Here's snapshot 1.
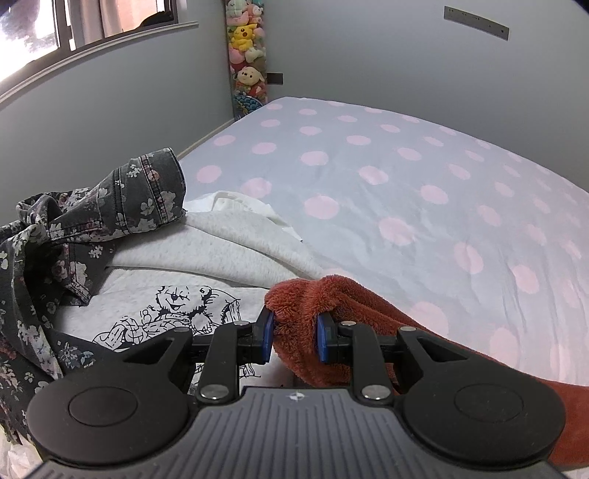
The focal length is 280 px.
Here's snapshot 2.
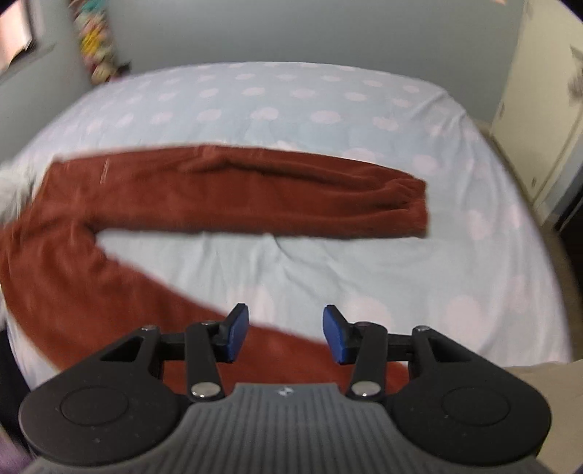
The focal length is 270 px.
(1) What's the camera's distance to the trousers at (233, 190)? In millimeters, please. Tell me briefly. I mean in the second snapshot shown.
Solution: The trousers at (233, 190) sits about 434 mm away.
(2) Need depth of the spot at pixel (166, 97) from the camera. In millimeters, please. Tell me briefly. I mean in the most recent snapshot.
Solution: 740 mm, roughly.
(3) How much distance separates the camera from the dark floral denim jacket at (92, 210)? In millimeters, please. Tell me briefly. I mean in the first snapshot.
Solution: Its depth is about 205 mm.
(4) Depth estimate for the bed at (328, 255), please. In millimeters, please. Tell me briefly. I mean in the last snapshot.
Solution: It's about 377 mm away.
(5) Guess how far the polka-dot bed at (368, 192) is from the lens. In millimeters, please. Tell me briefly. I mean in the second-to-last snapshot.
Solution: Its depth is about 558 mm.
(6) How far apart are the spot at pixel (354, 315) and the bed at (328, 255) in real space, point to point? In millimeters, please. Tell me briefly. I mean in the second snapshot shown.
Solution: roughly 94 mm
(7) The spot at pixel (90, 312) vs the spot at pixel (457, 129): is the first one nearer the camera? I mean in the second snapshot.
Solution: yes
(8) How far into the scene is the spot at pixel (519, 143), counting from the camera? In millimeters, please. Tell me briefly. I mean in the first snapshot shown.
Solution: I'd say 1204 mm.
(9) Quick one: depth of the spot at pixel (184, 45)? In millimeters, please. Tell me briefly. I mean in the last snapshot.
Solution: Looks like 1420 mm.
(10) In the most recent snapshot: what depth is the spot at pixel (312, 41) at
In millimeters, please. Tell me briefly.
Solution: The depth is 1322 mm.
